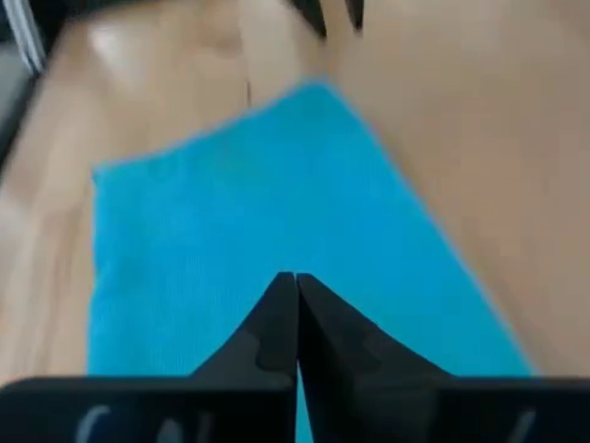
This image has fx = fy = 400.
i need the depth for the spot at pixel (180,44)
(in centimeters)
approx. 42.7 centimeters
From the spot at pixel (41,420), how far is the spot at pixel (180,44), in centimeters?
approx. 45.8 centimeters
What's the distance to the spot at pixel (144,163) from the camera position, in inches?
approx. 12.1 inches
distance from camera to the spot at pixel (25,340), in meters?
approx. 0.232 meters
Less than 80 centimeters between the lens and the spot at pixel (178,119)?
yes
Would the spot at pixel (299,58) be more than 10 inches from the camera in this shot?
yes
